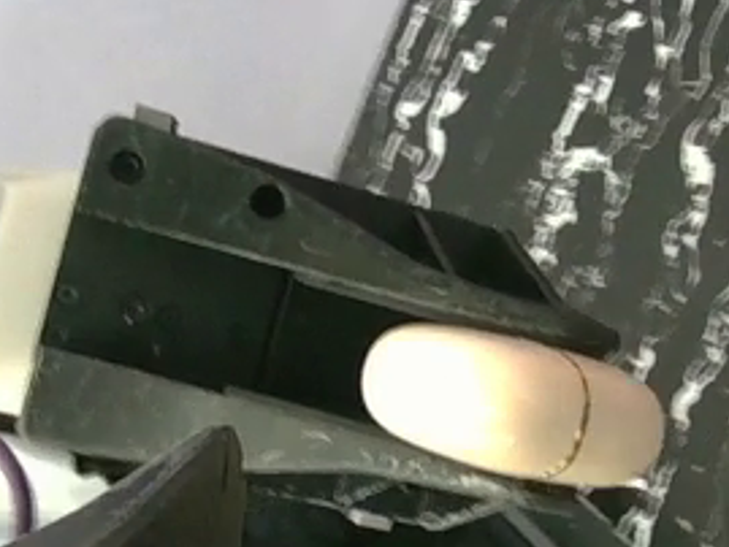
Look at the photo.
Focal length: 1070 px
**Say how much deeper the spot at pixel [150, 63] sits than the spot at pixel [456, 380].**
576 millimeters

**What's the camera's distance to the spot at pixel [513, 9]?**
657 millimeters

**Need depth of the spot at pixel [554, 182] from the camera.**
595 millimeters

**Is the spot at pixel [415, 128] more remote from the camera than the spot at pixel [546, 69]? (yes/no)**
Yes

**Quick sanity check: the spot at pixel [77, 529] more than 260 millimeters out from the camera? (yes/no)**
No

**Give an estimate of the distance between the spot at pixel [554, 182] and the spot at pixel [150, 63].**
312 millimeters

